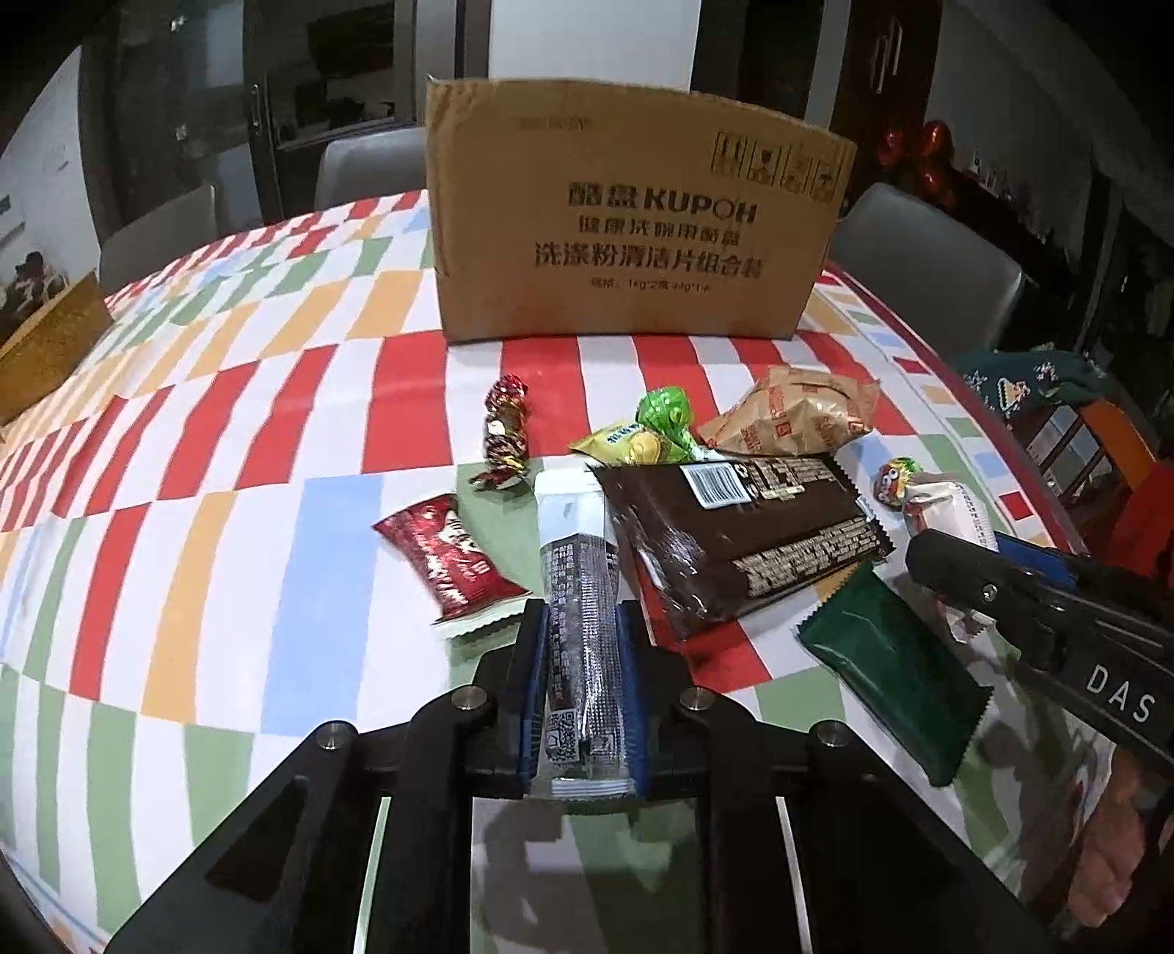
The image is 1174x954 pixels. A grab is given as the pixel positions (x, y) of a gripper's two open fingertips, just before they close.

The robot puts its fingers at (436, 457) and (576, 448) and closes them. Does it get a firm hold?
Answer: Yes

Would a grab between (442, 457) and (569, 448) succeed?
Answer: Yes

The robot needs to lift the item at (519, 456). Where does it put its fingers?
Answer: [[459, 437], [550, 435]]

